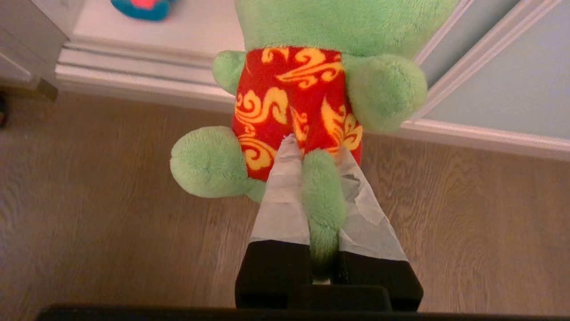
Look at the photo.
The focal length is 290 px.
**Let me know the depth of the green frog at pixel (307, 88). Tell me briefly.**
0.130 m from the camera.

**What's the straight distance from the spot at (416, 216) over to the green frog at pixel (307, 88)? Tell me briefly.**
Straight line: 0.655 m.

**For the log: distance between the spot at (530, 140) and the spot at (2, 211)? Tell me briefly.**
1.217 m or so.

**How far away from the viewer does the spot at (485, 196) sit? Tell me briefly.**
About 0.709 m.

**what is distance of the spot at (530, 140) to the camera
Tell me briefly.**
Somewhere near 0.666 m.

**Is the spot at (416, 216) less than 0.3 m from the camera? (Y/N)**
N

